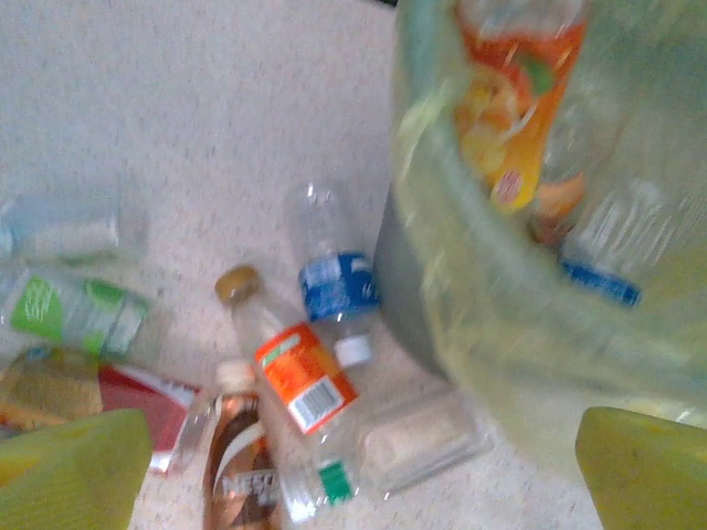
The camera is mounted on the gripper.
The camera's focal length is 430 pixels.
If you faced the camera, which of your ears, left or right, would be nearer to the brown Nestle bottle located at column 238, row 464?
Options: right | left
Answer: right
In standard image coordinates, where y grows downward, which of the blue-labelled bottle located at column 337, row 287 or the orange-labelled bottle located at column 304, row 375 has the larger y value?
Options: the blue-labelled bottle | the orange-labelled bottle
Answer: the orange-labelled bottle
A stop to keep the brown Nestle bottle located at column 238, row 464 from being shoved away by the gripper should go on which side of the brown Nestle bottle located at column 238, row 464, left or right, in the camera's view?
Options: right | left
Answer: left
